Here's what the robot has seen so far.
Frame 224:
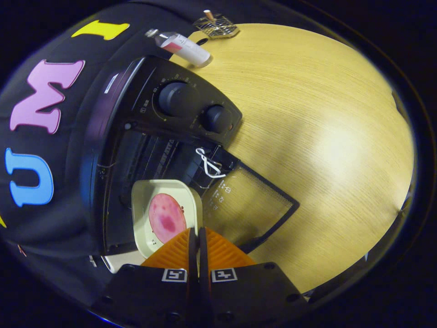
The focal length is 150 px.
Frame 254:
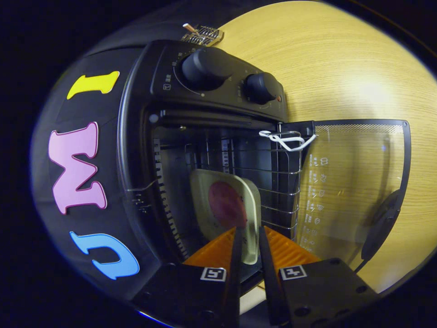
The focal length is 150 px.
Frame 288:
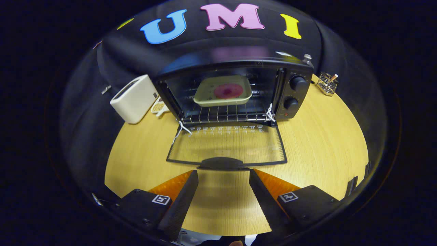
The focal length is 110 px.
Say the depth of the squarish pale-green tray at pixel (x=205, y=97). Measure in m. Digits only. 0.281
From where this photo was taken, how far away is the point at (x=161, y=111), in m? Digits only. 0.403
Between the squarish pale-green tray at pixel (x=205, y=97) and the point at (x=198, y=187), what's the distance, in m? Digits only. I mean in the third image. 0.259
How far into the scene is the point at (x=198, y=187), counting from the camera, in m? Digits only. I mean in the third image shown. 0.225
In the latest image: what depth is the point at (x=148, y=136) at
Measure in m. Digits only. 0.350
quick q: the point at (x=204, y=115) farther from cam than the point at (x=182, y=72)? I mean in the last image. Yes
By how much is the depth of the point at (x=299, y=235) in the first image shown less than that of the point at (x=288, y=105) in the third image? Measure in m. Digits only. 0.034
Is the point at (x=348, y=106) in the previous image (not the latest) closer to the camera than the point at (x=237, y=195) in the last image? Yes
